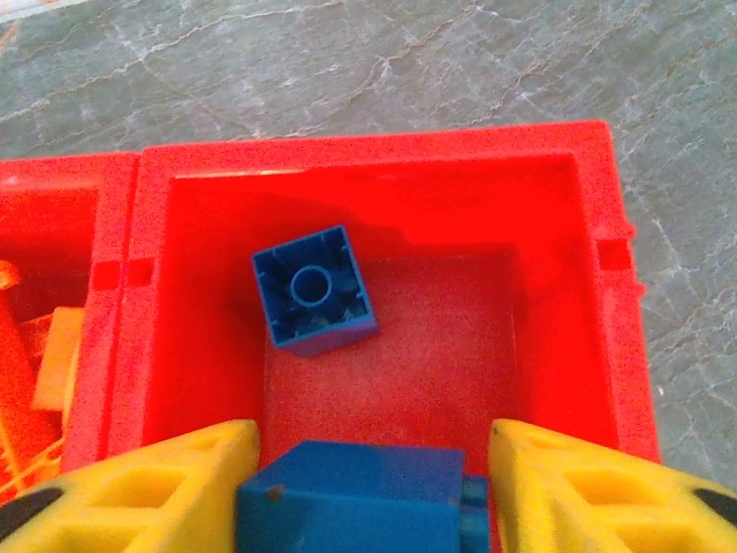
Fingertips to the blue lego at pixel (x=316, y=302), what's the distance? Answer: 5.6 cm
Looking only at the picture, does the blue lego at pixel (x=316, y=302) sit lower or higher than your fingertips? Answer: higher
